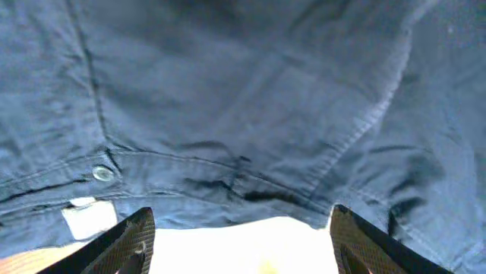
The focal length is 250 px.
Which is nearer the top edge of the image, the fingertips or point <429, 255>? the fingertips
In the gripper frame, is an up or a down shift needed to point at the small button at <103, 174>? down
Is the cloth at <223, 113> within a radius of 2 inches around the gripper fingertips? no
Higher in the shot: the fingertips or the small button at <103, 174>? the small button at <103, 174>
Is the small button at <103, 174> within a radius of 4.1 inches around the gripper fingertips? no
